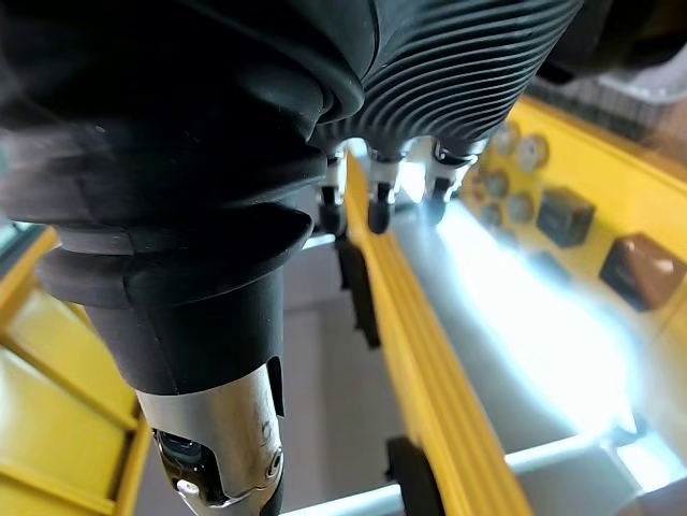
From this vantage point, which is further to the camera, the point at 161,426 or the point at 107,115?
the point at 161,426

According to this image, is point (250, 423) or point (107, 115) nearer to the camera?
point (107, 115)

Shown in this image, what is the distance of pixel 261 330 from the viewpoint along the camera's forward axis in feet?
0.244

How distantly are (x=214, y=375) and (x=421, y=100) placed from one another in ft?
0.303

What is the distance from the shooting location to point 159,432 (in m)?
0.077

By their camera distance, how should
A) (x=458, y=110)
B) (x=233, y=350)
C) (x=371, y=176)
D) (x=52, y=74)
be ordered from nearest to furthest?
(x=52, y=74), (x=233, y=350), (x=458, y=110), (x=371, y=176)

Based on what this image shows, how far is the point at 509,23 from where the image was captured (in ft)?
0.250

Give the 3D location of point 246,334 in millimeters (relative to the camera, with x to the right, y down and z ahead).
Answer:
(-20, 14, 71)

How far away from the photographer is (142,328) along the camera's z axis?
6.2cm

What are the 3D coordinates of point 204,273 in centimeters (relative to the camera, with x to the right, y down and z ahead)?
(-2.3, 0.0, 5.8)

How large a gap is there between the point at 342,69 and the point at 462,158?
79mm

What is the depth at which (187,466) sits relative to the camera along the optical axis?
0.247 feet

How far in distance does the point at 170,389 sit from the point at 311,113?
65 mm

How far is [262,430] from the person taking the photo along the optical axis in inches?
3.29

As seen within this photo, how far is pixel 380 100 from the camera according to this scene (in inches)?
3.68

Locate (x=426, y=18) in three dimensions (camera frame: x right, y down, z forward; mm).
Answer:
(20, -57, 72)

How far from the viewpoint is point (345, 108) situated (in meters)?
0.072

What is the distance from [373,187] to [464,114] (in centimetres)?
7.1

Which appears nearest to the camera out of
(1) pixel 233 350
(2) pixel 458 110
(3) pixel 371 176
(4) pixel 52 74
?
(4) pixel 52 74

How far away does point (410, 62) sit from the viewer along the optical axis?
83mm

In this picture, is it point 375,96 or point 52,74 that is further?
point 375,96
